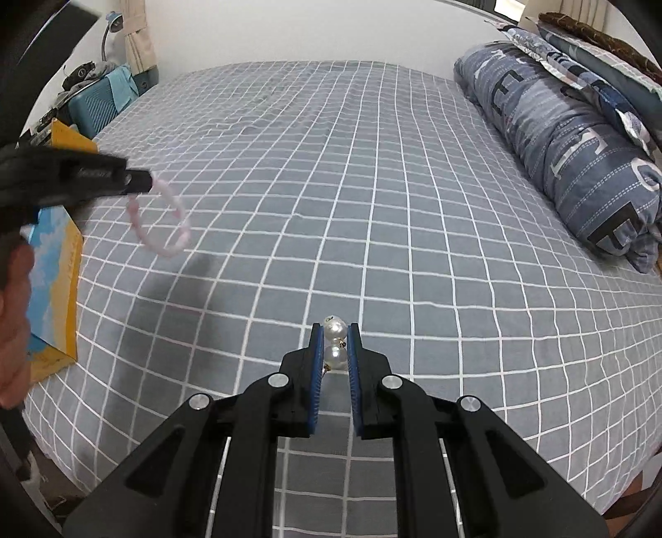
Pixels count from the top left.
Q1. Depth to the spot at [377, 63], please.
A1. 73.9 centimeters

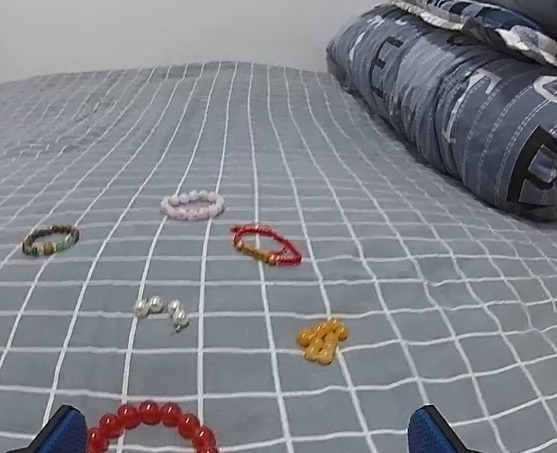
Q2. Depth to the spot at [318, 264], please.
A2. 35.2 centimeters

